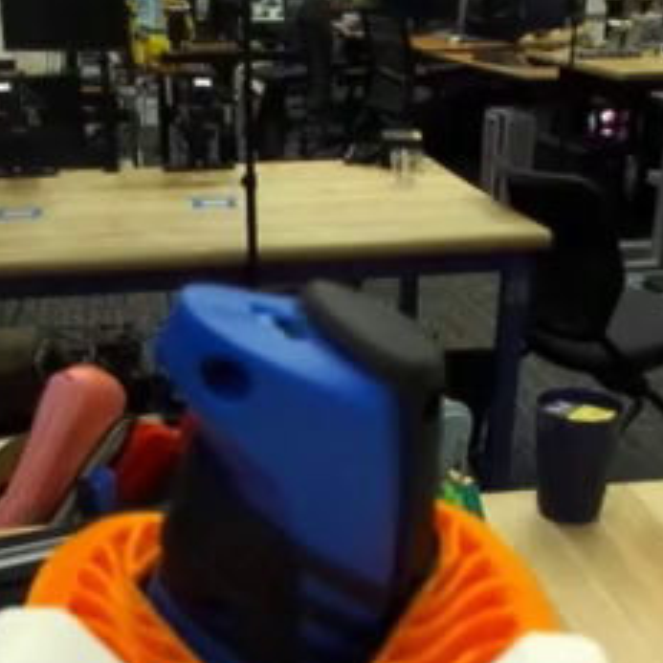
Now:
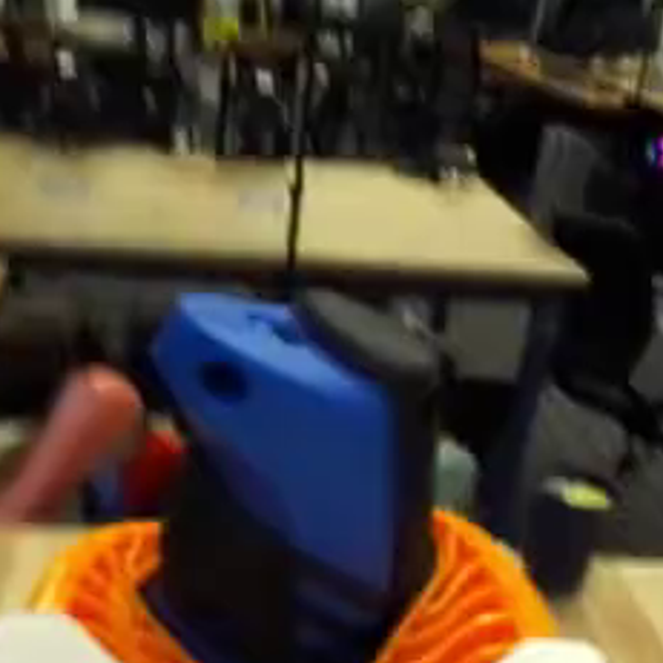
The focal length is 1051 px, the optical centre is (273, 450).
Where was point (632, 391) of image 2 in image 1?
[611, 345]
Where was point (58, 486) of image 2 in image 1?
[51, 484]
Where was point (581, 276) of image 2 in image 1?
[544, 236]
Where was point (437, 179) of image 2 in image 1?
[387, 163]
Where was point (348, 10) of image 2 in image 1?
[275, 18]
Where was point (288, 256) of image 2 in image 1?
[250, 253]
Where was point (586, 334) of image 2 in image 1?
[558, 294]
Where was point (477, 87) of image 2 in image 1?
[413, 78]
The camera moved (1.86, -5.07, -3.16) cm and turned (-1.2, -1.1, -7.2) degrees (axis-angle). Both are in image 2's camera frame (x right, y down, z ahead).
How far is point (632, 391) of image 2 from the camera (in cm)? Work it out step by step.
Same point in image 1: (611, 345)
Lens distortion: small
With the camera's turn undone = (611, 345) rotated by (1.2, 1.1, 7.2) degrees = (646, 367)
Parallax in y = 367 - 391 = -24 px
Pixels from centre = 367 - 450 = -83 px
Depth = (focal length × move down - pixels from centre × move ahead) / parallax = (1051 × (-5.07) - (-83) × (-3.16)) / (-24) = (-5328.57 - 262.28) / (-24) = -5590.85 / (-24) = 233.0 cm
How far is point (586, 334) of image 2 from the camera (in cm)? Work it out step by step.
Same point in image 1: (558, 294)
Lens distortion: small
With the camera's turn undone = (558, 294) rotated by (1.2, 1.1, 7.2) degrees = (600, 309)
Parallax in y = 309 - 334 = -25 px
Pixels from centre = 309 - 450 = -141 px
Depth = (focal length × move down - pixels from centre × move ahead) / parallax = (1051 × (-5.07) - (-141) × (-3.16)) / (-25) = (-5328.57 - 445.56) / (-25) = -5774.13 / (-25) = 231.0 cm
